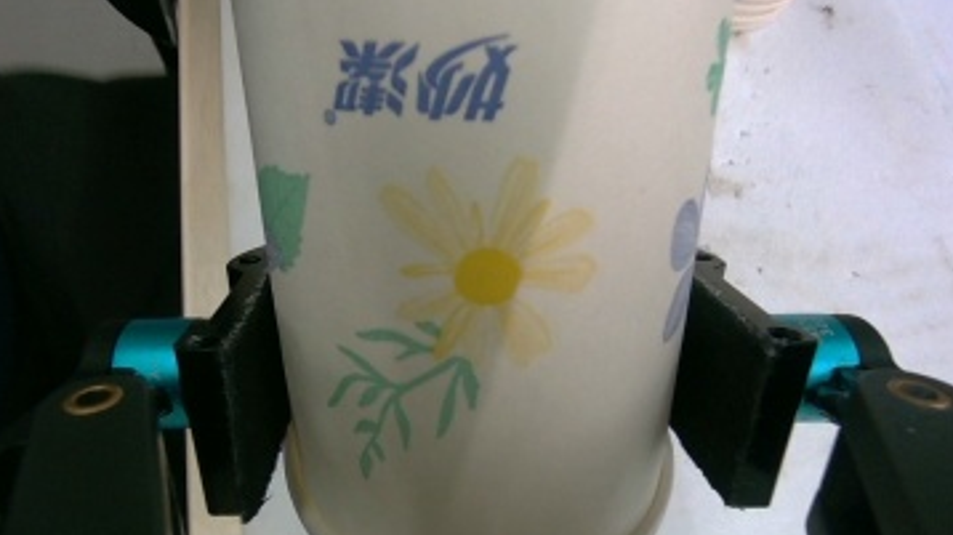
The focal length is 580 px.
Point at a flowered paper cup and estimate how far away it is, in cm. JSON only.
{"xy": [485, 262], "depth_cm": 6.9}
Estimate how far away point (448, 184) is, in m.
0.066
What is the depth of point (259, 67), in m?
0.070
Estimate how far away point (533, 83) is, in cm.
6.1
